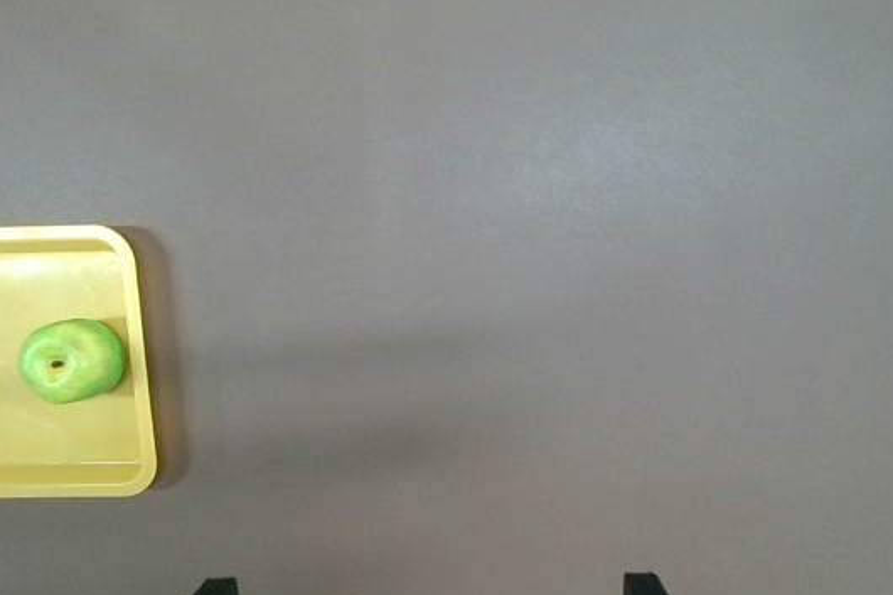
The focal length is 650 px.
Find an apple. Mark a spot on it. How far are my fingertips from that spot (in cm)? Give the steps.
Where the fingertips would meet: pixel (432, 587), depth ≈ 16.4 cm
Apple: pixel (73, 359), depth ≈ 57.7 cm
Ahead = object depth - fingertip depth = 57.7 - 16.4 = 41.3 cm
Right of the fingertips ≈ -34.8 cm
Down from the fingertips ≈ -5.1 cm
Distance = sqrt(ahead^2 + right^2 + down^2) = sqrt(41.3^2 + (-34.8)^2 + (-5.1)^2) = 54.2 cm
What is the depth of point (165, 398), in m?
0.650
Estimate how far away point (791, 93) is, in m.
0.579
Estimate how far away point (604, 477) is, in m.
0.647
